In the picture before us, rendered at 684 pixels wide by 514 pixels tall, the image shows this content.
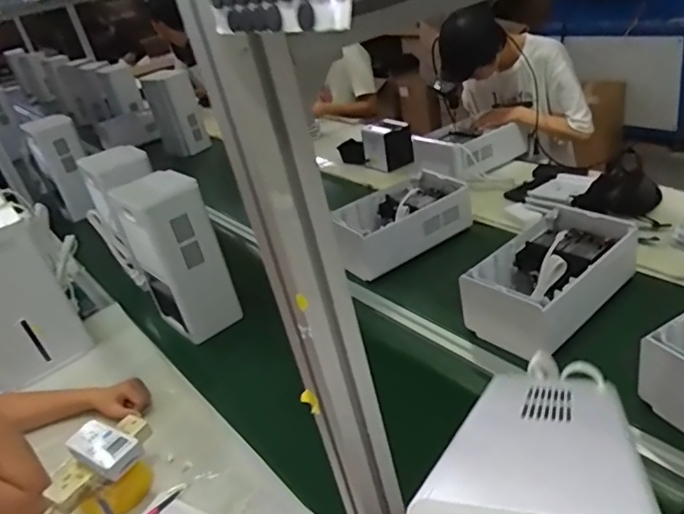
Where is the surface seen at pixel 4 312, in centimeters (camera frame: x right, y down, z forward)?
(-76.8, 12.5, 136.1)

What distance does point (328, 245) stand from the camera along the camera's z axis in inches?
15.14

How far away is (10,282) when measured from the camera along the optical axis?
1319 millimetres

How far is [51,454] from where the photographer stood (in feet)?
3.722

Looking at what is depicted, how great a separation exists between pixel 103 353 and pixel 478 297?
2.953 ft

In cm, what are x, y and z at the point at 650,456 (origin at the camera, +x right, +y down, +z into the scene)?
(48.0, 30.8, 83.1)

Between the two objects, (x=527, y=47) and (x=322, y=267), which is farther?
(x=527, y=47)

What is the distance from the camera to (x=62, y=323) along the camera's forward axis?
1.477 metres

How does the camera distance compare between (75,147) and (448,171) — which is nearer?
(448,171)

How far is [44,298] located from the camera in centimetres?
140.5

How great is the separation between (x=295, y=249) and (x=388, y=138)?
164.5 cm

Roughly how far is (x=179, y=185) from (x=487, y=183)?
2.854 feet

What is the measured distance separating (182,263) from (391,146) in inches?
37.13

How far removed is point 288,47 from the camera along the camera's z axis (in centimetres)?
31.7

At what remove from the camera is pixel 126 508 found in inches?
37.67

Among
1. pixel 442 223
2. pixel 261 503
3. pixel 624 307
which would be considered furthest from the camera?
pixel 442 223

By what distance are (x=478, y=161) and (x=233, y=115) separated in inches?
59.29

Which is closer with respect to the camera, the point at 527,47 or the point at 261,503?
the point at 261,503

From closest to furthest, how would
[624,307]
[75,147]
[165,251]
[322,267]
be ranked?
[322,267] → [624,307] → [165,251] → [75,147]

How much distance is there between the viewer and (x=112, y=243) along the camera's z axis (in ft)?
4.739

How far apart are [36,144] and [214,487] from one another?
1.708 meters

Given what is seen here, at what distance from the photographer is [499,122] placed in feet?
5.805

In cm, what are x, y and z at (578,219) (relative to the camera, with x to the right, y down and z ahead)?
(54.1, -8.7, 122.7)
